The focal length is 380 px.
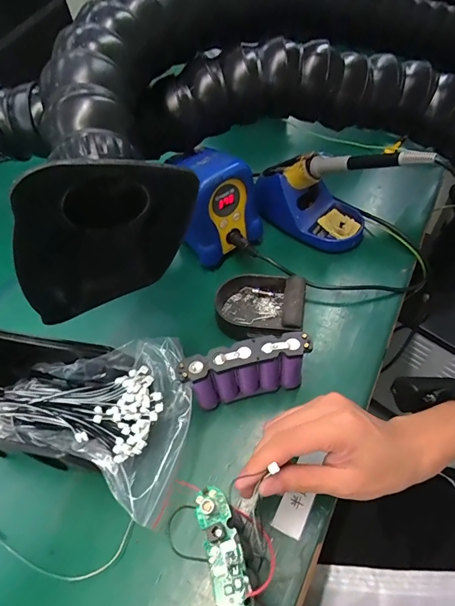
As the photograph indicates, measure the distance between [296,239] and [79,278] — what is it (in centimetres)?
28.8

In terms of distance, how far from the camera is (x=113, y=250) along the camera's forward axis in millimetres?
338

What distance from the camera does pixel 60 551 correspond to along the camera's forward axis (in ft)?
1.050

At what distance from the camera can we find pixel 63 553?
1.043 ft

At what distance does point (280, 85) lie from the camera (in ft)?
1.423

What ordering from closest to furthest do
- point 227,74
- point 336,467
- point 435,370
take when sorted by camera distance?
point 336,467, point 227,74, point 435,370

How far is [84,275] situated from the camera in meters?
0.349

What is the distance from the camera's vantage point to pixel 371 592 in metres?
0.356

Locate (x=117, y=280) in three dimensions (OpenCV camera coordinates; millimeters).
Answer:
(-101, -19, 359)

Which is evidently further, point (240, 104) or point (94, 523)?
point (240, 104)

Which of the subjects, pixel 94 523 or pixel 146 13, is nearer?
pixel 94 523

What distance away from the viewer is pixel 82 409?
13.58 inches

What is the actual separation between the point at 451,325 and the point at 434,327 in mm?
38

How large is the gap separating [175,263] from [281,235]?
0.492 feet

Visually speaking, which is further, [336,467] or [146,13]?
[146,13]

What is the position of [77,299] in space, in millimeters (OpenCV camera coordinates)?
(-139, -2, 361)

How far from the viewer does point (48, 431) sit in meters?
0.340

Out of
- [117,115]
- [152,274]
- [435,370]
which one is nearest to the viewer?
[117,115]

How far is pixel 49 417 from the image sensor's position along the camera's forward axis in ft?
1.158

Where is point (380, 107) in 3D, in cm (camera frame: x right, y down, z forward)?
(17.6, -22.1, 44.9)

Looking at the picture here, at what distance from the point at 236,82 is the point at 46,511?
47.4 centimetres

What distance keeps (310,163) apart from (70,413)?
38.4 cm

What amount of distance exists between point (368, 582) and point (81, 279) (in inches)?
16.26
